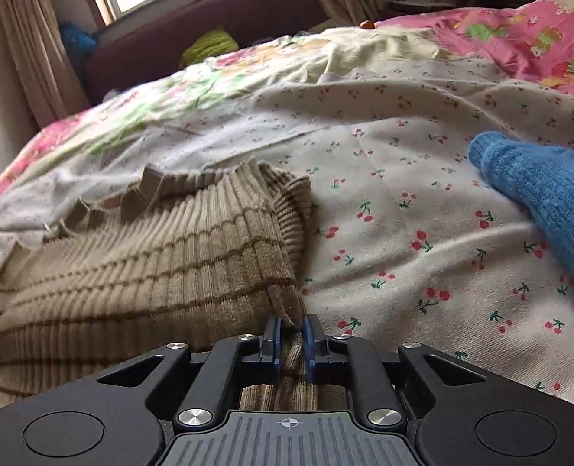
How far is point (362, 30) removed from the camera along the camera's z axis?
2.131ft

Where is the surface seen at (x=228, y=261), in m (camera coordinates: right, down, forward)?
(-0.035, 0.017, 0.190)

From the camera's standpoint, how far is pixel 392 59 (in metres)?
0.45

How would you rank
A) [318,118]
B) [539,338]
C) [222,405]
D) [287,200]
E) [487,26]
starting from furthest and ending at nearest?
[487,26]
[318,118]
[287,200]
[539,338]
[222,405]

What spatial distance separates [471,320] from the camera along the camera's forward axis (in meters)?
0.14

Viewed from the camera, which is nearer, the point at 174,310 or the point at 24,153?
the point at 174,310

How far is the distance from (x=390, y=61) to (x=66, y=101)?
7.320 ft

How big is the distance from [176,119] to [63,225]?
0.25 metres

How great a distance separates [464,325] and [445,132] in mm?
202

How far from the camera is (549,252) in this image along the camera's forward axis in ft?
0.49

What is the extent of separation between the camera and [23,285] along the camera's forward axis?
24.8 centimetres

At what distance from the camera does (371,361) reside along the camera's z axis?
3.14 inches

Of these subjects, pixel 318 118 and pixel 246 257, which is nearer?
pixel 246 257

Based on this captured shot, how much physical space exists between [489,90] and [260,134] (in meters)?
0.27

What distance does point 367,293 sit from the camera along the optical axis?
16.9cm

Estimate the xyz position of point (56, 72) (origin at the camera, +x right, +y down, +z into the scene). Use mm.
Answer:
(-1581, -1120, 1605)

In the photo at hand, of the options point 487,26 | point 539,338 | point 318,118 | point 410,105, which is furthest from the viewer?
point 487,26

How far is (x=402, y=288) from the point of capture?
16.3 centimetres

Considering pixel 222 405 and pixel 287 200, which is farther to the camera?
pixel 287 200

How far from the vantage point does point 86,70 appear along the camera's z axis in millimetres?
1738

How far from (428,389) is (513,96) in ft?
1.09

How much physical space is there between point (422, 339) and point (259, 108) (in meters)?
0.38

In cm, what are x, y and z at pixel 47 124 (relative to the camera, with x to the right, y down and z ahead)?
(-172.4, -79.9, 177.0)
